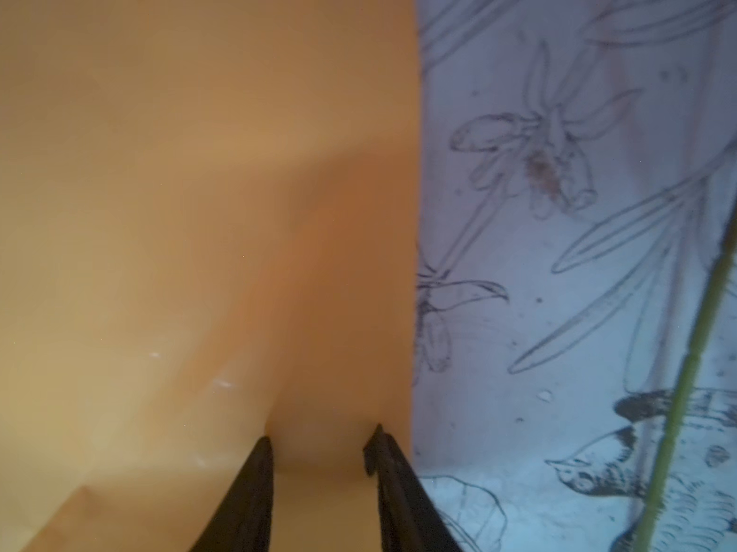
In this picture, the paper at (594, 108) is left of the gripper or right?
right
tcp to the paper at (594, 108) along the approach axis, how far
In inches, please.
1.0in
